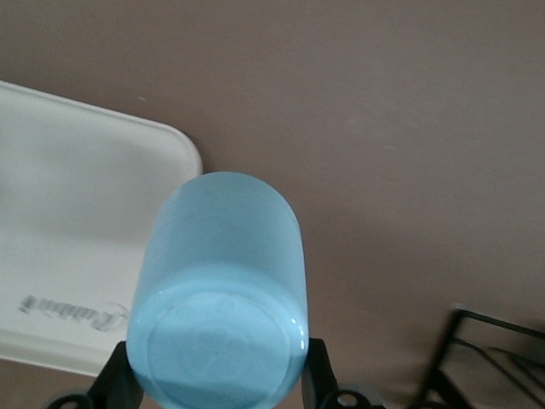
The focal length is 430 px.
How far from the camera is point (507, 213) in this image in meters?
0.38

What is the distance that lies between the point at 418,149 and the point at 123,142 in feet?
0.77

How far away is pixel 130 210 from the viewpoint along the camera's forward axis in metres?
0.34

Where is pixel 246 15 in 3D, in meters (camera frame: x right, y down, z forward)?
(-0.020, -0.141, 0.318)

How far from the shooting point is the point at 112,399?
0.12 metres

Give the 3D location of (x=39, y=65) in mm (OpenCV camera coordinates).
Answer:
(-172, -103, 308)

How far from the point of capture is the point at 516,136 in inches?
14.39

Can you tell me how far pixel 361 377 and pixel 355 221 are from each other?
0.486 ft

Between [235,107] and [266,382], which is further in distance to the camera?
[235,107]

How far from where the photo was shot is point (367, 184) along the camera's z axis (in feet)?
1.18

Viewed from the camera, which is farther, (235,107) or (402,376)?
(402,376)

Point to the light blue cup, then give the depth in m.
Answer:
[219,296], 0.130 m

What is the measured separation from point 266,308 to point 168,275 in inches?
1.25

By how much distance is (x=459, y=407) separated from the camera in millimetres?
359

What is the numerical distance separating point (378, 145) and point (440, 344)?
19.4cm

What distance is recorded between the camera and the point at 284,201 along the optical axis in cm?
20.2

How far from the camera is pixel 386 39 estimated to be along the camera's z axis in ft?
1.10

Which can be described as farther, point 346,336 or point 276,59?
point 346,336
